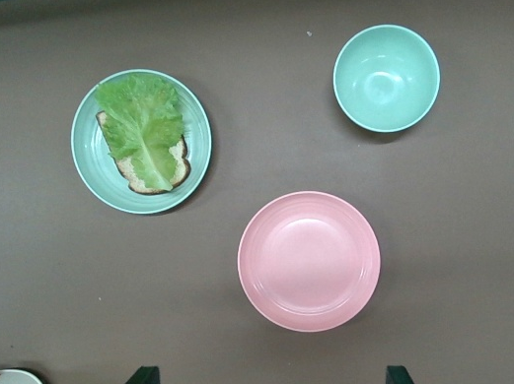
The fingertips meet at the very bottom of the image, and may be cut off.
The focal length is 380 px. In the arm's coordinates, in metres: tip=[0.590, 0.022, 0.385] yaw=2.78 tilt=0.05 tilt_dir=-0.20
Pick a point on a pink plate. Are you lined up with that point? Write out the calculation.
Pink plate: pixel (309, 255)
Spot straight below the gripper: (304, 247)
Offset right in the picture ≈ 0.007 m
Offset up in the picture ≈ -0.011 m
Picture right, in the arm's axes = (cos(yaw), sin(yaw)) = (cos(2.78), sin(2.78)) = (-0.935, 0.354)
Picture up, in the arm's axes = (-sin(yaw), cos(yaw)) = (-0.354, -0.935)
Move = offset right × picture right + offset up × picture up = 0.007 × (-0.935, 0.354) + (-0.011) × (-0.354, -0.935) = (-0.003, 0.013) m
Goal = tip + move = (0.590, 0.022) + (-0.003, 0.013) = (0.587, 0.035) m
Length of the move = √((-0.003)² + 0.013²) = 0.013 m
Lined up (within 0.02 m)? 0.013 < 0.02, so yes
